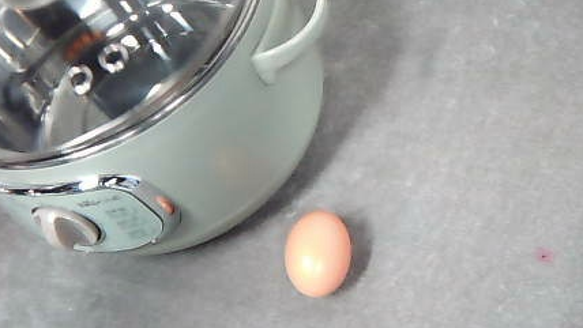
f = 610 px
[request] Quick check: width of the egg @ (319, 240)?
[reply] 4 cm
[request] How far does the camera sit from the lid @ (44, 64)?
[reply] 45 cm
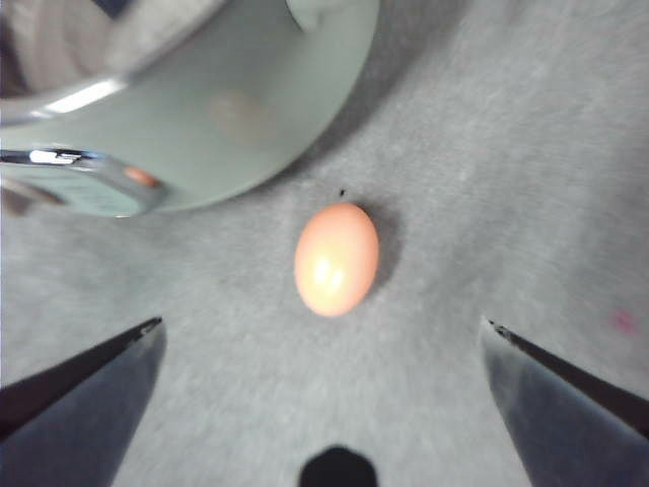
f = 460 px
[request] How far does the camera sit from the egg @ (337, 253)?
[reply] 22 cm
